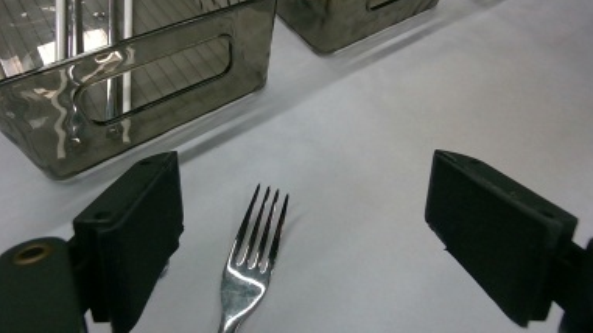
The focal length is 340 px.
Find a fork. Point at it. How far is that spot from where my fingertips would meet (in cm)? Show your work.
Where the fingertips would meet: pixel (307, 168), depth ≈ 11.4 cm
Fork: pixel (256, 260), depth ≈ 17.6 cm
Forward = object depth − fingertip depth = 17.6 − 11.4 = 6.2 cm
Right of the fingertips ≈ -2.1 cm
Down from the fingertips ≈ 5.2 cm
Straight-line distance = √(forward² + right² + down²) = √(6.2² + (-2.1)² + 5.2²) = 8.4 cm
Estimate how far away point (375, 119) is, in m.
0.238
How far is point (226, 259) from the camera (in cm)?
17.6
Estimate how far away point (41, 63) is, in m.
0.234
